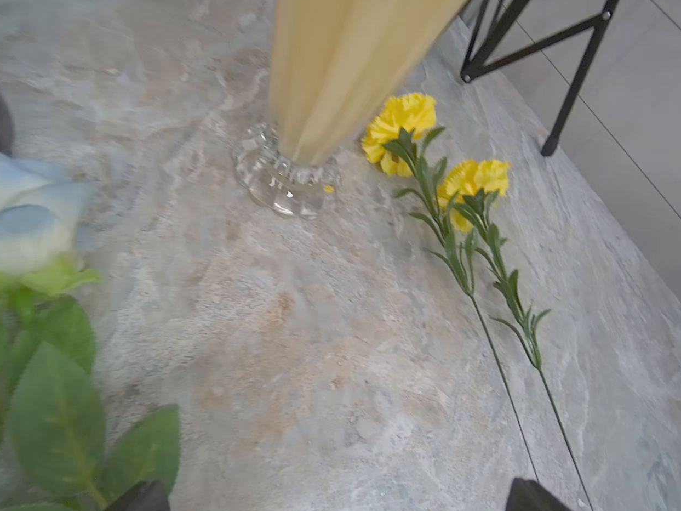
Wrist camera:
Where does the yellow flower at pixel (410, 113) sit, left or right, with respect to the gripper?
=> right
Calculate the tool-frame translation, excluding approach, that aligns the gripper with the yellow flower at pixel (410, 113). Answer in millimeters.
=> 62 to the right; 64 up
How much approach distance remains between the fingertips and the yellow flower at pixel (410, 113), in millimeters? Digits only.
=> 293
